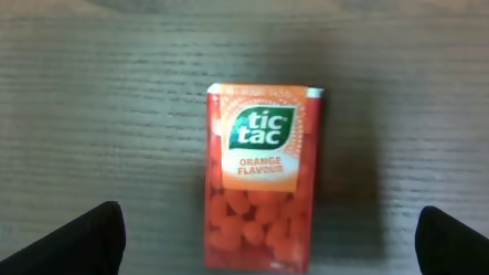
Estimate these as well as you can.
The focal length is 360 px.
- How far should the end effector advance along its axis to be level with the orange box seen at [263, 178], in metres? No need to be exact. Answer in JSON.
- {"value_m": 0.02}
